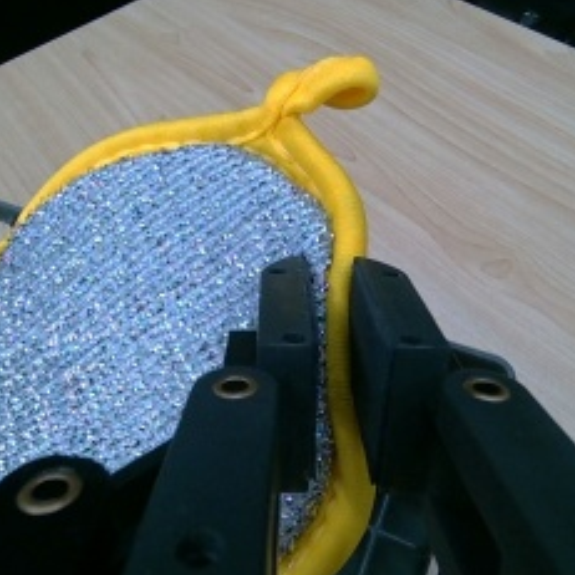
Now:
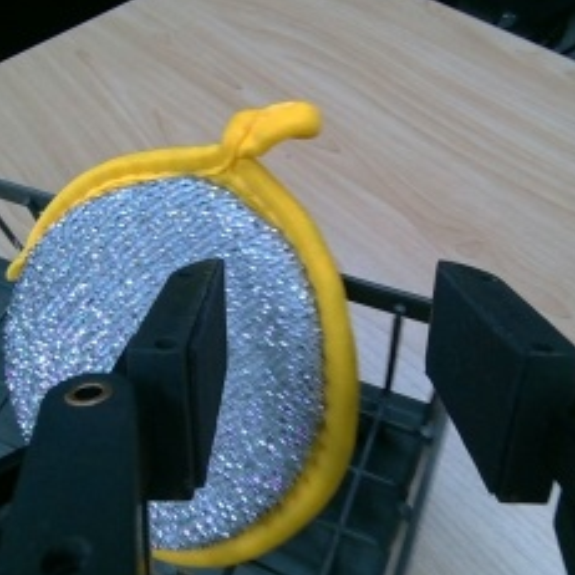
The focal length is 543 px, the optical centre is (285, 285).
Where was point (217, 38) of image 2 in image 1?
[228, 38]
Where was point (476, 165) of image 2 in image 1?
[503, 176]
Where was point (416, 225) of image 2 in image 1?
[438, 241]
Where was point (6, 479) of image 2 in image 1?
on the gripper
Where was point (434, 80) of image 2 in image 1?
[457, 84]
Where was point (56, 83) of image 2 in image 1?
[60, 85]
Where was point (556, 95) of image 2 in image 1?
out of view
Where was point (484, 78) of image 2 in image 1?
[511, 81]
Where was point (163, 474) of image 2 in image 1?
on the gripper
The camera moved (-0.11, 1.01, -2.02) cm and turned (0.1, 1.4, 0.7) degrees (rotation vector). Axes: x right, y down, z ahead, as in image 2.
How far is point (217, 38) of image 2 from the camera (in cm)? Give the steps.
Same point in image 1: (228, 38)
Lens distortion: small
Without the rotation = (228, 38) rotated by (-0.1, -1.4, -0.7) degrees = (212, 39)
Disparity in x = 212 - 217 = -5 px, too small to triangulate
Depth by eye ~ 42.4 cm
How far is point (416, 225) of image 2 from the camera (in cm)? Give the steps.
Same point in image 1: (438, 241)
Lens distortion: small
Without the rotation = (438, 241) rotated by (-0.1, -1.4, -0.7) degrees = (423, 240)
Disparity in y = 240 - 225 = 15 px
Pixels from centre = 240 - 285 = -45 px
Depth = (focal length * move down - pixels from centre * move ahead) / disparity = (543 * 1.01 - (-45) * (-2.02)) / 15 = (548.43 - 90.9) / 15 = 457.53 / 15 = 30.5 cm
